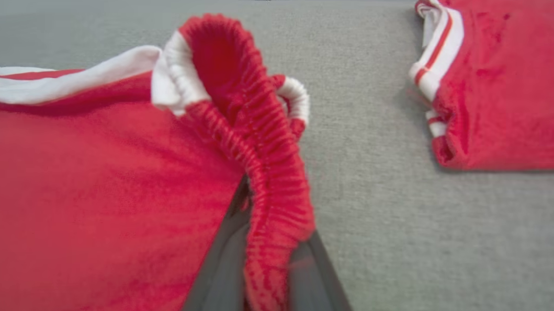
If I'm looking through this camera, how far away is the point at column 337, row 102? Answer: Its depth is about 15.8 cm.
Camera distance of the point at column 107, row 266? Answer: Close to 9.9 cm.
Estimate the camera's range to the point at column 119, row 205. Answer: Maybe 11.5 cm.
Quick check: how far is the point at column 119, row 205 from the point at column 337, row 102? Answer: About 13.1 cm, straight-line.
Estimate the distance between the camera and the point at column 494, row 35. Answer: The point at column 494, row 35 sits about 15.0 cm away.
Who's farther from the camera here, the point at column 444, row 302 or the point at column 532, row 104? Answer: The farther one is the point at column 532, row 104.
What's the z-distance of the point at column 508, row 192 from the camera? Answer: 12.1 cm, roughly.
